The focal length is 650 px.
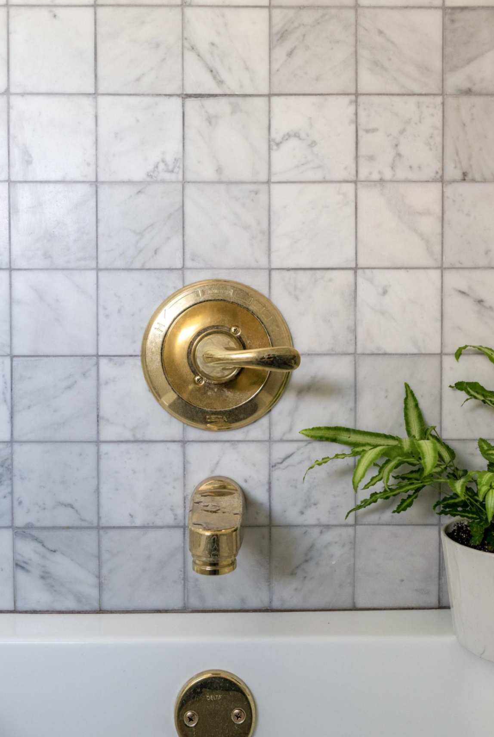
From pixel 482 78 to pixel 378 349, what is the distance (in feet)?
1.26

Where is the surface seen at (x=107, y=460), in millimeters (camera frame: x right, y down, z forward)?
(-193, 127, 895)

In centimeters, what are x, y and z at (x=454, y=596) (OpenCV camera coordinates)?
(26, 28, 81)

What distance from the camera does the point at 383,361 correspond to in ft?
2.97

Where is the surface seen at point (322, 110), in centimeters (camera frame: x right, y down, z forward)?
(10, -34, 88)

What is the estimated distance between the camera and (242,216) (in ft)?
2.90

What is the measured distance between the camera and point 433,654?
0.83 meters

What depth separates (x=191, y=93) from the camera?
87cm

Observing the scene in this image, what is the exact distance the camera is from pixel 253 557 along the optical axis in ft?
2.99

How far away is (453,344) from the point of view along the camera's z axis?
91 centimetres

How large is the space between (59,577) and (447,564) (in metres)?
0.52

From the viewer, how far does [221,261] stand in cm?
89

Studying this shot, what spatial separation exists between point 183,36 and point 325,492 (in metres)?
0.64

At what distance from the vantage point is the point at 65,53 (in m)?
0.87

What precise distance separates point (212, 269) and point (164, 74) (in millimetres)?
264

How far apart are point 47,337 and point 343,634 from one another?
555mm

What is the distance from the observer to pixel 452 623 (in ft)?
2.81

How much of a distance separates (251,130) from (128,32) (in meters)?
0.21
